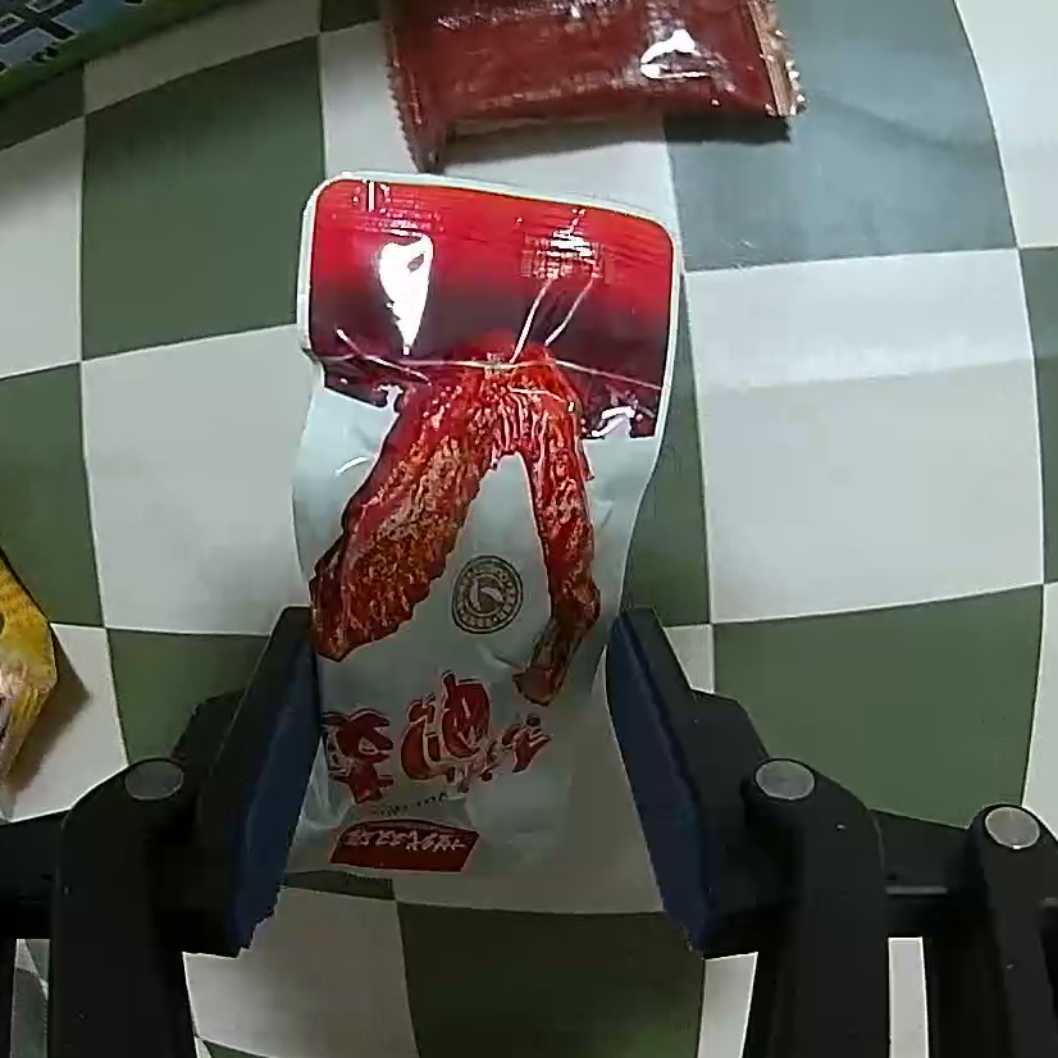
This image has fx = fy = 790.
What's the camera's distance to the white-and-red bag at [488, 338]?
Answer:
~4.4 inches
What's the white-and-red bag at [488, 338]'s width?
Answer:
~2.0 inches
